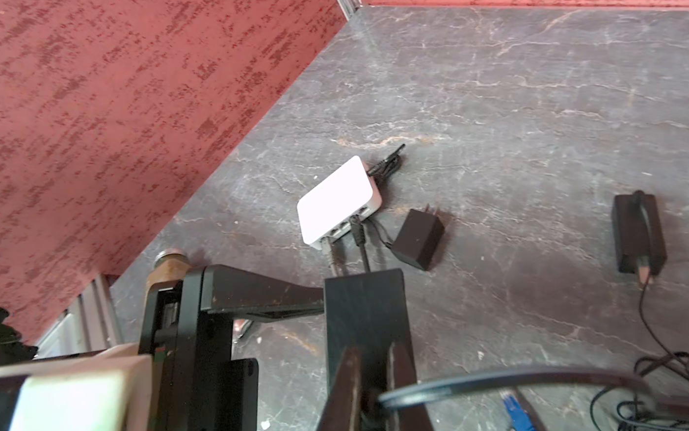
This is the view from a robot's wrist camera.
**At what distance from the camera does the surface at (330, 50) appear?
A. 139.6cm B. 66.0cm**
B

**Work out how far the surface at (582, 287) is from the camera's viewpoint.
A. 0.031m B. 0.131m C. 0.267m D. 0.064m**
C

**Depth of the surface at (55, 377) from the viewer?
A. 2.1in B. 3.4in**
B

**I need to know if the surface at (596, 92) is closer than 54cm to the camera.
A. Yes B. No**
A

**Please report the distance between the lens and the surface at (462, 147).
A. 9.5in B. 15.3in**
B

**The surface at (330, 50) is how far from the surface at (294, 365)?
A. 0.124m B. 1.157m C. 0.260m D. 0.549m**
D

